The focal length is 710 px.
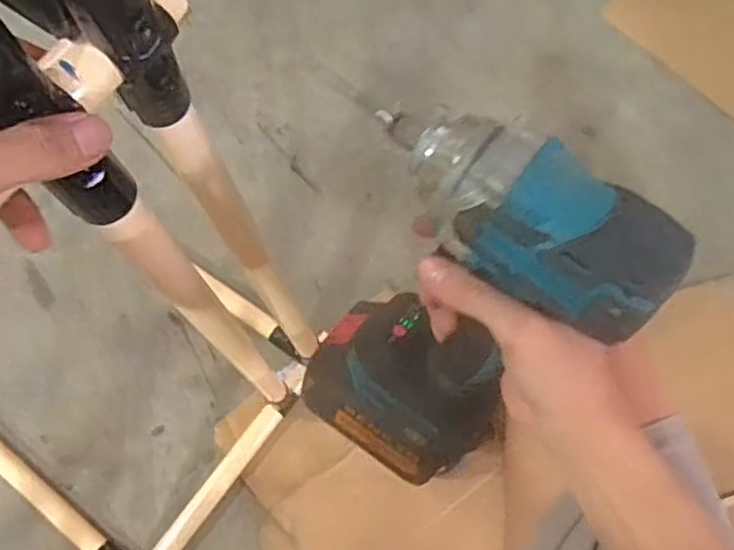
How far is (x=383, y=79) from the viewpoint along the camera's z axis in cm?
110.0

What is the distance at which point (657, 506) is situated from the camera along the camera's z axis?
13.66 inches

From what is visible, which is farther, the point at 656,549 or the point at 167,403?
the point at 167,403

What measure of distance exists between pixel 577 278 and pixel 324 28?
92.2 cm

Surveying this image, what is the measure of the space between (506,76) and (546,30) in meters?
0.106

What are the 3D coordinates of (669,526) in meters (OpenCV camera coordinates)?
(0.148, 0.123, 0.346)

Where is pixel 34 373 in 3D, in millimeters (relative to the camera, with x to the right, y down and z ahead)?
(-448, 133, 953)

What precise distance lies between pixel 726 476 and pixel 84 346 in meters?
0.852

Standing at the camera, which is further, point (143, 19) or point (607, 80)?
point (607, 80)

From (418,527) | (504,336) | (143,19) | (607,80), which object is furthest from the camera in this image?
(607,80)

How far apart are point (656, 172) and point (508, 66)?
273 millimetres

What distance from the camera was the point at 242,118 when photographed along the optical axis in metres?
1.071

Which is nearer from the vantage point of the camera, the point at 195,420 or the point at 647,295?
the point at 647,295

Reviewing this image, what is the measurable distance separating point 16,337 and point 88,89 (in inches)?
31.36

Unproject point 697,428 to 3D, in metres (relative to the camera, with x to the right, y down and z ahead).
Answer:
(0.417, 0.194, 0.892)

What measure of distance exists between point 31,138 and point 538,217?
0.665 ft

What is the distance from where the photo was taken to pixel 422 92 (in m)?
1.090

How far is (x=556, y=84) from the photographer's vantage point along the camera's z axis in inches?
42.34

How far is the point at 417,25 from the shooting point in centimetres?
111.9

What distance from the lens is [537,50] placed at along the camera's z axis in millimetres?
1099

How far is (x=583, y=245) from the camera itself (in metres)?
0.302

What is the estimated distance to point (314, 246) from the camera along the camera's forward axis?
97.1 centimetres

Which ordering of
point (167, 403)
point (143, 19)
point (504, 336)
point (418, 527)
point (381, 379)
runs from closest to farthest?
1. point (143, 19)
2. point (504, 336)
3. point (381, 379)
4. point (418, 527)
5. point (167, 403)
